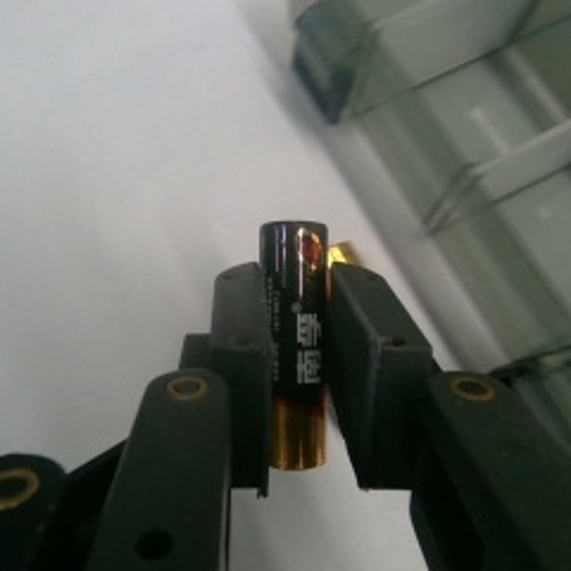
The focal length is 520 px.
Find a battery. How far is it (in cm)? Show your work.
Position in the image: (293, 239)
Endpoints: (293, 222), (293, 469)
Size in pixels = 469 - 222 = 247 px
Real size: about 4.9 cm
Depth = focal length * real size / size in pixels = 520 * 4.9 / 247 = 10.3 cm
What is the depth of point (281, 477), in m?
0.150
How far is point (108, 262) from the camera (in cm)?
17.0
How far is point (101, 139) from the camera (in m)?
0.182
